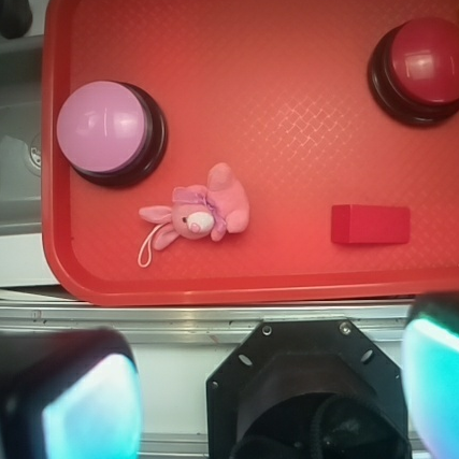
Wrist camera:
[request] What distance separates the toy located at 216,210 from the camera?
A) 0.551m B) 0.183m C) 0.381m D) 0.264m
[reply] D
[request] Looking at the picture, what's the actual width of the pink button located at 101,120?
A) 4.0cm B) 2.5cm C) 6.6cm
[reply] C
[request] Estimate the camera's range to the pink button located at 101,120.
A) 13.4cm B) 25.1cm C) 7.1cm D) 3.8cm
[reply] B
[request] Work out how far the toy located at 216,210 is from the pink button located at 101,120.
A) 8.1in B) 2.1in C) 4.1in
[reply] C
